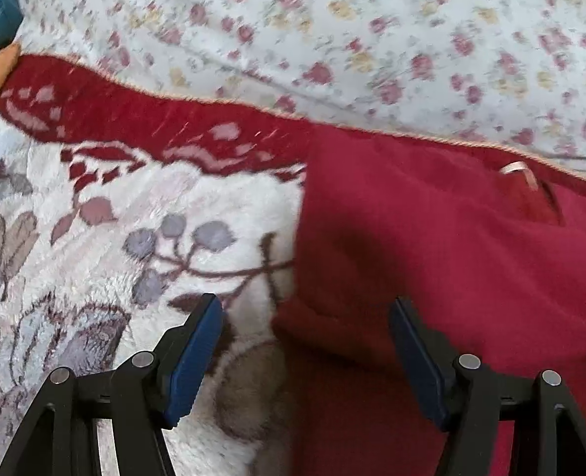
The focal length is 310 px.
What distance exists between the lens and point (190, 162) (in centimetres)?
23.2

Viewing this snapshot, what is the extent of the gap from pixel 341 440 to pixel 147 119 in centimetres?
34.9

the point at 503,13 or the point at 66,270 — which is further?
the point at 503,13

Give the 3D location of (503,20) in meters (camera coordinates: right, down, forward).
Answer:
(0.243, -0.252, 0.222)

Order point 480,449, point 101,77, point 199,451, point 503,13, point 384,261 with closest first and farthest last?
point 480,449 < point 199,451 < point 384,261 < point 503,13 < point 101,77

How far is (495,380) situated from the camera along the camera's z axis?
61 millimetres

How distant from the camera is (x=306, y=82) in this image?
302 millimetres

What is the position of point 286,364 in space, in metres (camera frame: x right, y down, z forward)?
(-0.004, 0.061, 0.139)

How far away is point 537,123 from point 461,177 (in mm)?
185

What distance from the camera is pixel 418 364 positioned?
0.263 feet

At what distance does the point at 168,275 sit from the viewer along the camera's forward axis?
17.2 cm

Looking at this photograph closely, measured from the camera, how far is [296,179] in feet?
0.767

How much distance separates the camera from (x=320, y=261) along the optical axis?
0.517 ft

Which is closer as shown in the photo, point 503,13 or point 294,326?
point 294,326

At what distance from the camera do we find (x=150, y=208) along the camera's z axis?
0.644 ft

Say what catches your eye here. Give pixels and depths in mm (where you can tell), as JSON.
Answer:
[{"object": "red garment", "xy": [457, 260]}, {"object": "plush floral blanket", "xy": [110, 260], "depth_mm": 170}]

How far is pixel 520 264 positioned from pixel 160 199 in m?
0.256

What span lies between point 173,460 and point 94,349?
72 mm
